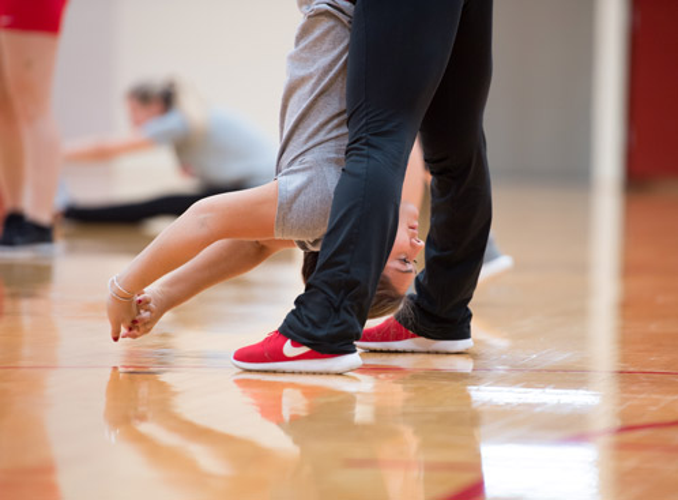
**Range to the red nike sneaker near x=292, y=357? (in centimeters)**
Depth: 349.0 centimeters.

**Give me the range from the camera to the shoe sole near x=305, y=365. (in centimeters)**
Close to 349.2 centimeters.

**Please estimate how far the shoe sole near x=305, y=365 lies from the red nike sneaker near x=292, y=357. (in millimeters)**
About 33 millimeters apart.

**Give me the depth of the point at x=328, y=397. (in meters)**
Roughly 3.370 meters from the viewpoint.

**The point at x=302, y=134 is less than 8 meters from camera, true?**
Yes

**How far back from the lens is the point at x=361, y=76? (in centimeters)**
The depth is 347.6 centimeters.

